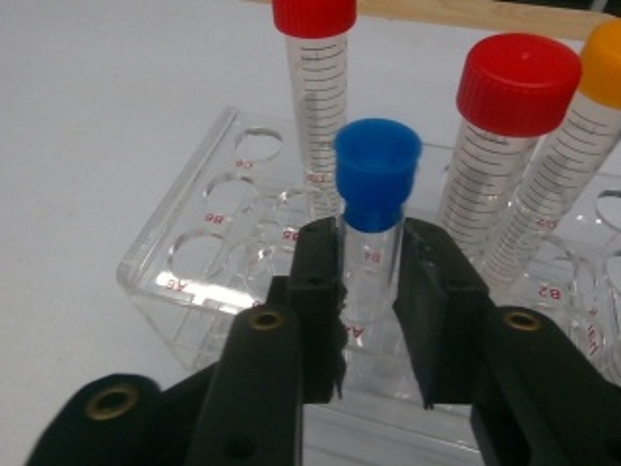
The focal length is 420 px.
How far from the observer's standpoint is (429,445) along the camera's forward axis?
15.1 centimetres

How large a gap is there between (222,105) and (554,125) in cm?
23.4

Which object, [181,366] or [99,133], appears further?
[99,133]

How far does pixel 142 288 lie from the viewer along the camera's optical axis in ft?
0.379

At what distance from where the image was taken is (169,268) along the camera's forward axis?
11.9 cm

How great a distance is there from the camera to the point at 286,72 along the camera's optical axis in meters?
0.296

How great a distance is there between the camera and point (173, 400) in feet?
0.210

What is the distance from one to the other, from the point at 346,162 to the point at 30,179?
9.62 inches

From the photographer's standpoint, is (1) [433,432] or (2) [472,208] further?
(1) [433,432]

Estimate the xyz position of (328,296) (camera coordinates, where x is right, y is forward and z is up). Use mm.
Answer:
(3, 73, -11)

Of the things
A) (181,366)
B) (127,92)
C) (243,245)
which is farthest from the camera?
(127,92)

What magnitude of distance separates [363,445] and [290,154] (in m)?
0.108

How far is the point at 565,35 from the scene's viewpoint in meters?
0.346

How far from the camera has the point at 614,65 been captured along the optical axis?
88 mm

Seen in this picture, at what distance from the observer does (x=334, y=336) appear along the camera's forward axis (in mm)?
75

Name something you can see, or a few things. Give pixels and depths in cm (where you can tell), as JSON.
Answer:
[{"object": "blue-capped tube", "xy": [377, 206], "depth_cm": 6.8}, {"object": "blue cap", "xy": [377, 173], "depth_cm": 6.3}, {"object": "clear tube", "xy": [373, 263]}, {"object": "clear rack", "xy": [198, 282]}]

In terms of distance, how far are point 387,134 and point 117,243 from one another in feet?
0.605

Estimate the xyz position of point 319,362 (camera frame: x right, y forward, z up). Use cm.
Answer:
(0.2, 7.5, -2.3)
